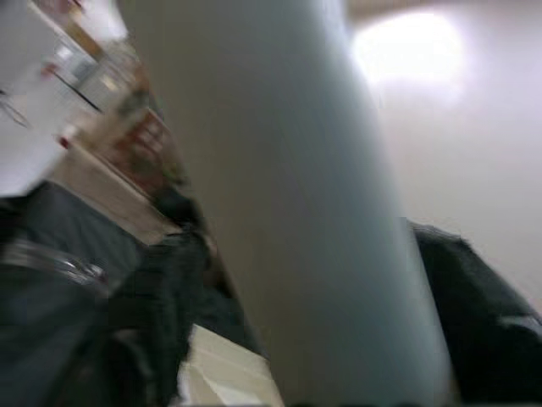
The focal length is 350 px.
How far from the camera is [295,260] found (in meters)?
0.06

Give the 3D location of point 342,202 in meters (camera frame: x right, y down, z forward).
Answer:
(0.011, 0.000, 0.058)

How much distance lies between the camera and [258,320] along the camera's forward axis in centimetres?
6.7

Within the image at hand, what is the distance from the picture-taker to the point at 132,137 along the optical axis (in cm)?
93.6

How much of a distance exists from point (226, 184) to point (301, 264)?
0.02 meters

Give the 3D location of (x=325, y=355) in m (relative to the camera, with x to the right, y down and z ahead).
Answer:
(0.009, 0.027, 0.063)

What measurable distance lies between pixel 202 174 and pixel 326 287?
3.0 cm

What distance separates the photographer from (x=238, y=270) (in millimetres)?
66

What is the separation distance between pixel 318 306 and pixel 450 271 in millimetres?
30

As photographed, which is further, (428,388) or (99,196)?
(99,196)

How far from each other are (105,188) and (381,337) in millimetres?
977

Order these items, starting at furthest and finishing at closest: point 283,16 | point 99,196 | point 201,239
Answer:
point 99,196
point 201,239
point 283,16

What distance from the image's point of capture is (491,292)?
0.06 m

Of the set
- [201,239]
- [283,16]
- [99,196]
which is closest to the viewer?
[283,16]

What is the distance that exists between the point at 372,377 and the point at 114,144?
991mm

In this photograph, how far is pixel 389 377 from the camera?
61mm

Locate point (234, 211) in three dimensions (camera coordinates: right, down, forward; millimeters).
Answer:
(-7, 1, 63)

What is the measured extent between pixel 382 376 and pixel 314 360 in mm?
12

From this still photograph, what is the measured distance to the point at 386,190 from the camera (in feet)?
0.20

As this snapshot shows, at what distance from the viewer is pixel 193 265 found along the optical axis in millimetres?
87

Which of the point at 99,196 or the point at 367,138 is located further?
the point at 99,196

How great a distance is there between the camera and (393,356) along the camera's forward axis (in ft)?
0.20

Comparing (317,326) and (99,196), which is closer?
(317,326)
